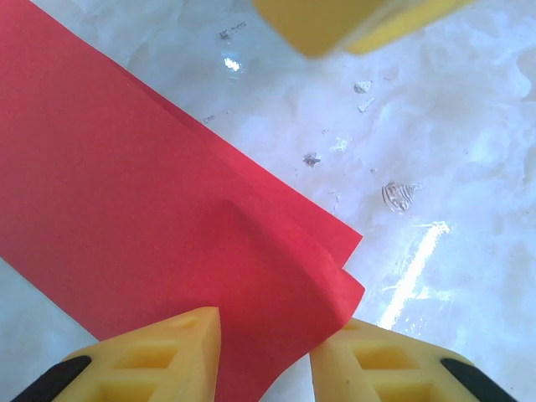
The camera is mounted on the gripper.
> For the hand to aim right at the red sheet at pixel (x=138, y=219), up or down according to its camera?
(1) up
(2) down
(1) up
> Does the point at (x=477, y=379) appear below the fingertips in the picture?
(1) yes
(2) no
(1) yes
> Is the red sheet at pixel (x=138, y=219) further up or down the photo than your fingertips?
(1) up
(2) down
(1) up
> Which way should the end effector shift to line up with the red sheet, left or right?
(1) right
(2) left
(2) left
